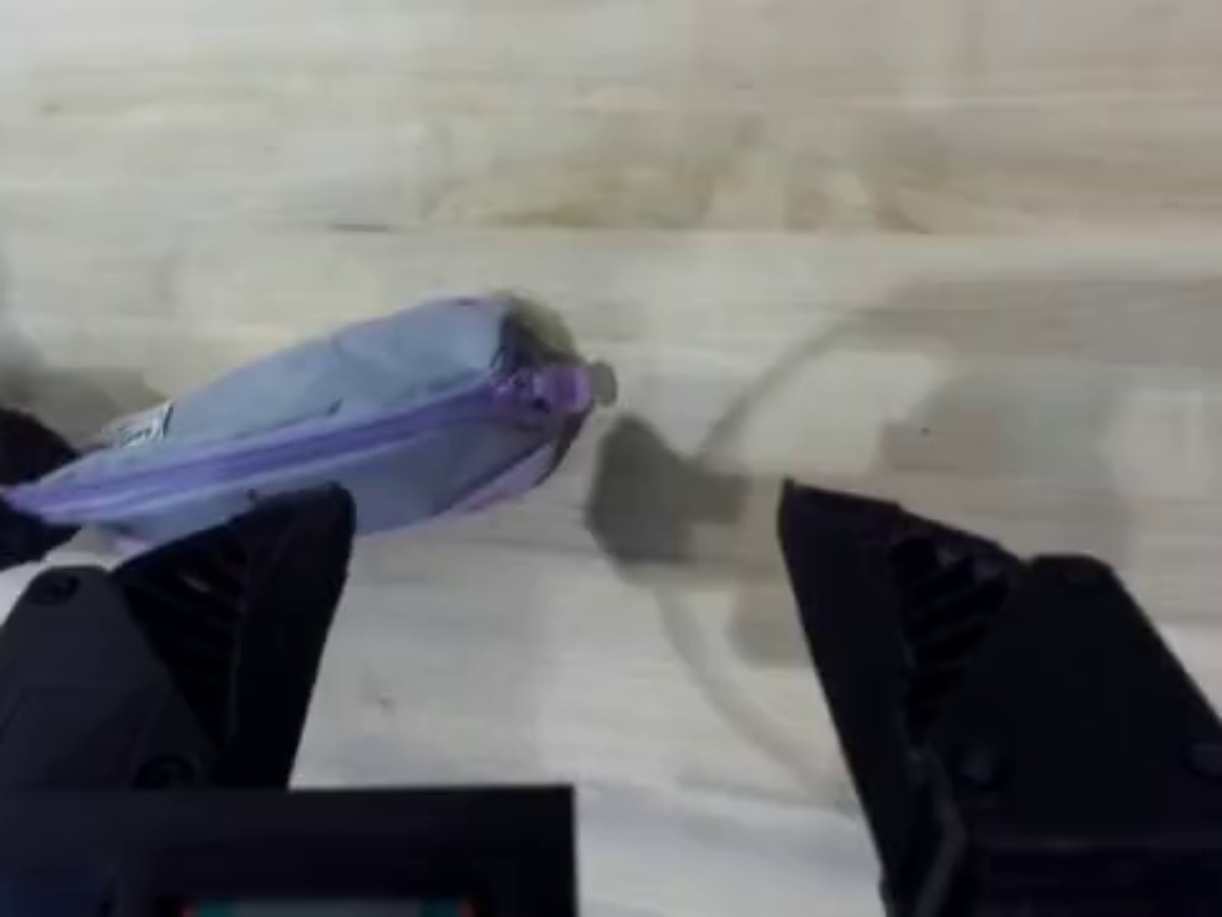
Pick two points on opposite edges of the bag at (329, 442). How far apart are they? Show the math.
Real span ≈ 20.7 cm
Edge pixels: (62, 524), (588, 364)
Apparent span = sqrt((588 - 62)^2 + (524 - 364)^2) = 550 px
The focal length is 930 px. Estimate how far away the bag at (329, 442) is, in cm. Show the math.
Depth = focal length * real span / apparent span = 930 * 20.7 / 550 = 35.0 cm
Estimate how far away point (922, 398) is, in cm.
34.9
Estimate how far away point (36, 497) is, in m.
0.345
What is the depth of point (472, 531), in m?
0.401
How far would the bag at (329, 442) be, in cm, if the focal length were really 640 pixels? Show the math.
Depth = focal length * real span / apparent span = 640 * 20.7 / 550 = 24.1 cm
